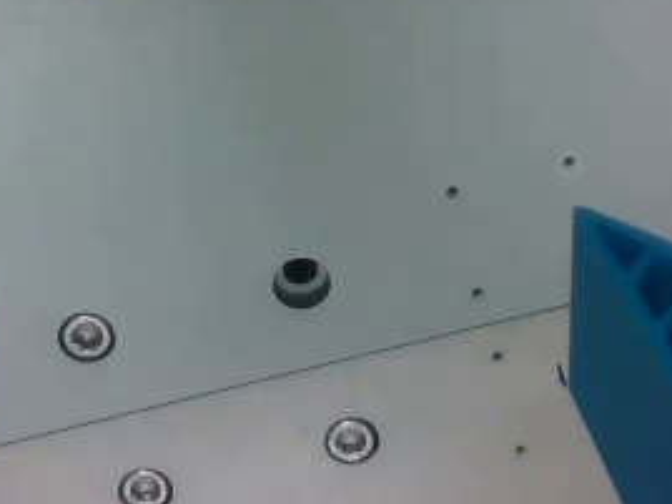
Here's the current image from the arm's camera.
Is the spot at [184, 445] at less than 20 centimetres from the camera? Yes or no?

No

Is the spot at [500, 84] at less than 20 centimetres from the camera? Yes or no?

No

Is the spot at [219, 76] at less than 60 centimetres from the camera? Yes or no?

Yes

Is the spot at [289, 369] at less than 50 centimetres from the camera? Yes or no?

Yes

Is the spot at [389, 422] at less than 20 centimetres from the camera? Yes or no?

No

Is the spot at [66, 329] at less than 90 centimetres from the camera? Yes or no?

Yes

